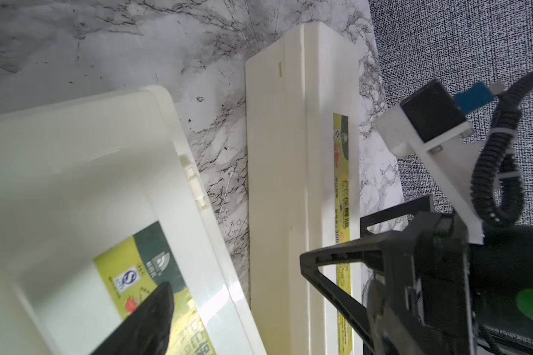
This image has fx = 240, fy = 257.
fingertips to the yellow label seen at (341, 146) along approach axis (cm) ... 13.9
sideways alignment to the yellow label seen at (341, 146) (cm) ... right 7.0
